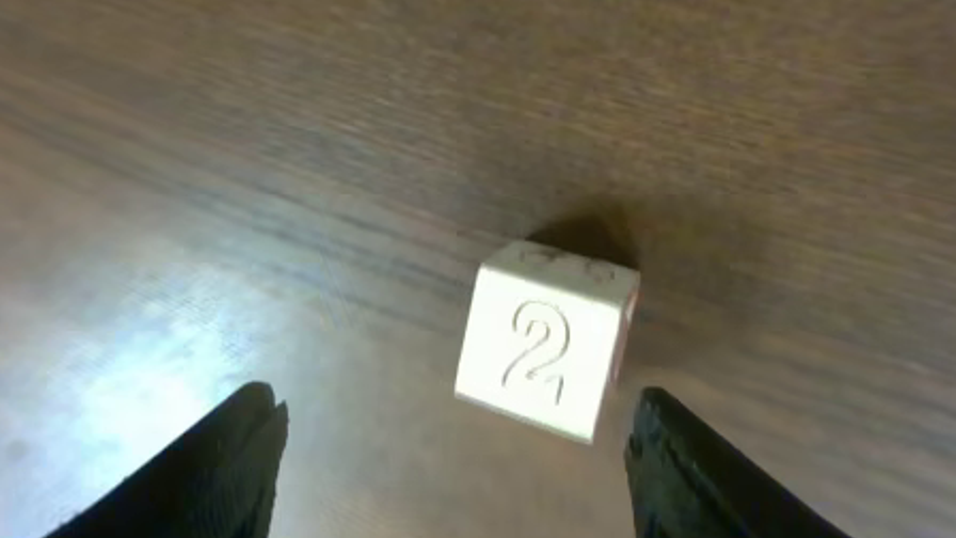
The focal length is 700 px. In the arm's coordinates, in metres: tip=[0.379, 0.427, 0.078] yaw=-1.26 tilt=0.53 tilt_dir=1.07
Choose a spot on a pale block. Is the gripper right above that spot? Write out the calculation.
Pale block: pixel (553, 299)
Where the gripper would land: (542, 326)
Gap right in the picture ≈ 0.002 m
Gap up in the picture ≈ 0.006 m
Picture right, in the arm's axes = (cos(yaw), sin(yaw)) = (cos(-1.26), sin(-1.26)) = (0.306, -0.952)
Picture up, in the arm's axes = (-sin(yaw), cos(yaw)) = (0.952, 0.306)
Move = gap right · picture right + gap up · picture up = 0.002 · (0.306, -0.952) + 0.006 · (0.952, 0.306) = (0.006, 0.000) m
Goal = tip + move = (0.379, 0.427) + (0.006, 0.000) = (0.385, 0.427) m
Length of the move = √(0.006² + 0.000²) = 0.006 m
Lined up (within 0.02 m)? 0.006 < 0.02, so yes
